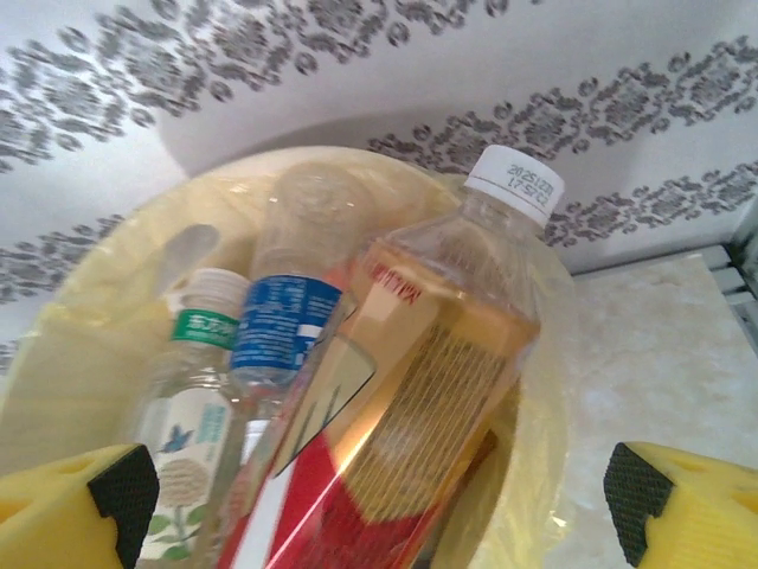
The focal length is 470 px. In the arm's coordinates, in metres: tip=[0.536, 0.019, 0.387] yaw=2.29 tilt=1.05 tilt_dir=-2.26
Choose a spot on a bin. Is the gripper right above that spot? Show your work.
Bin: pixel (95, 344)
Going straight down, the gripper lands at: (450, 519)
Error right in the picture ~ -0.205 m
Error up in the picture ~ 0.103 m
Picture right, in the arm's axes = (cos(yaw), sin(yaw)) = (cos(2.29), sin(2.29)) = (-0.659, 0.752)
Picture up, in the arm's axes = (-sin(yaw), cos(yaw)) = (-0.752, -0.659)
Move = error right * picture right + error up * picture up = -0.205 * (-0.659, 0.752) + 0.103 * (-0.752, -0.659) = (0.058, -0.222) m
Goal = tip + move = (0.536, 0.019) + (0.058, -0.222) = (0.594, -0.203) m
Length of the move = sqrt(0.058**2 + (-0.222)**2) = 0.229 m
Lined up (within 0.02 m)? 0.229 >= 0.02, so no
